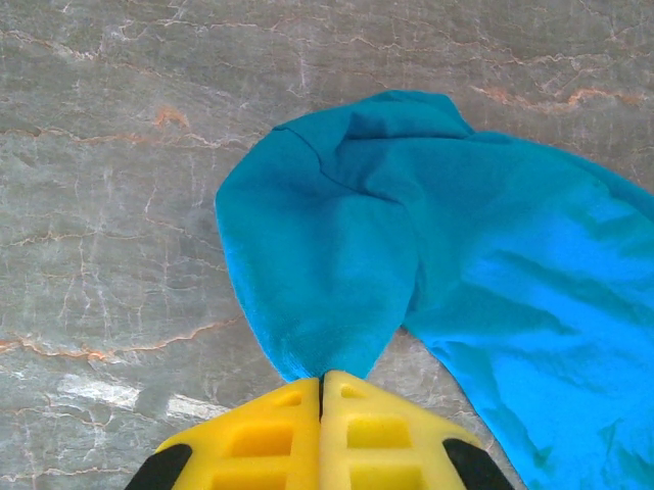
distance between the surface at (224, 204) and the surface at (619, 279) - 286 millimetres
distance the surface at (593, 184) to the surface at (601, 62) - 132 millimetres
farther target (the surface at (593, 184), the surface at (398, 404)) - the surface at (593, 184)
